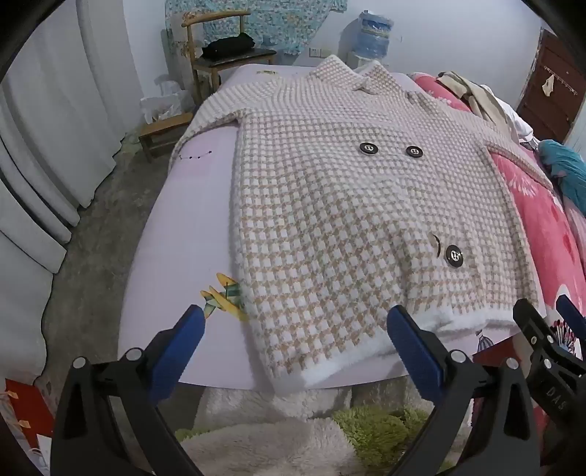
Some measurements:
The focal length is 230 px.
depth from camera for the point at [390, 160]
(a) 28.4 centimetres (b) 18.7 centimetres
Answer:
a
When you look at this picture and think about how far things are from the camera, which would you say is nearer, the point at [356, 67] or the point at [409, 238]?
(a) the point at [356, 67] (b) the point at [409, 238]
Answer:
b
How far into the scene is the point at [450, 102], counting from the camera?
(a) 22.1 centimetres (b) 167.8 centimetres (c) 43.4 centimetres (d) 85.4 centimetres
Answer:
c
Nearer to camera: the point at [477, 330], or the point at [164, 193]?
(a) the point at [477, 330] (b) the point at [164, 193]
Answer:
a
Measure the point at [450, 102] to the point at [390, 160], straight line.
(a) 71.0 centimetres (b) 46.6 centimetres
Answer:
b
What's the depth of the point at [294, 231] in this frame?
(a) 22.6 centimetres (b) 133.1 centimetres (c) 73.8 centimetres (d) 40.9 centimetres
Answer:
a
